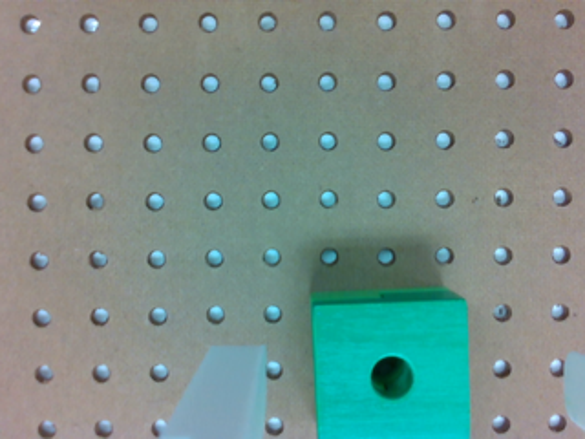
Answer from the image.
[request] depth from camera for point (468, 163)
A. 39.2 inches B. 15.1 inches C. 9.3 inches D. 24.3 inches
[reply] C
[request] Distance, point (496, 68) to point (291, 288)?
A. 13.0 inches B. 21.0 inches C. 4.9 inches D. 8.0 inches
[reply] C
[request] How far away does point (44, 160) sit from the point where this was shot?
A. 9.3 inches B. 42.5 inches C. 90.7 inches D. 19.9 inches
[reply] A
